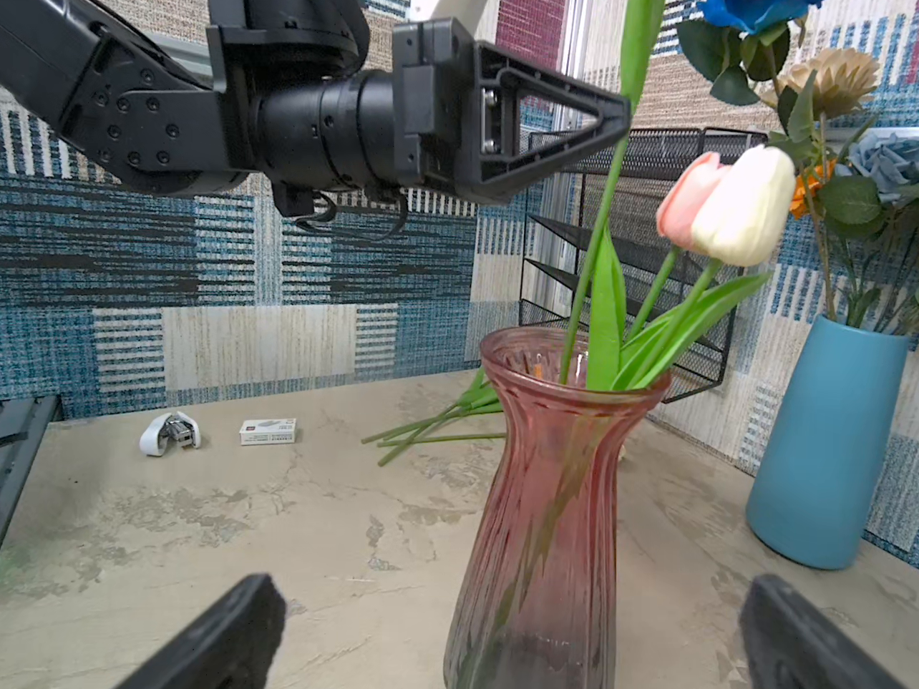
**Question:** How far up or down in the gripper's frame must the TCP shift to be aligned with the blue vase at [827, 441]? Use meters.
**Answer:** 0.187 m down

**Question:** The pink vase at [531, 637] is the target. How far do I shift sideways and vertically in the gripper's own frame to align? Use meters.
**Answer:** 0.012 m to the right, 0.159 m down

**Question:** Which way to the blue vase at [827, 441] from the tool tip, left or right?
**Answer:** right

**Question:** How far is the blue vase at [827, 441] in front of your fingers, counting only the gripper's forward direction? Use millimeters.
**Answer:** 280 mm

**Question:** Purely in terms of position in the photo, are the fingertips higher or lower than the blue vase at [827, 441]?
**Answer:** lower

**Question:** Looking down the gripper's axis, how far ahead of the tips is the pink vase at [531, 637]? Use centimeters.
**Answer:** 9.7 cm

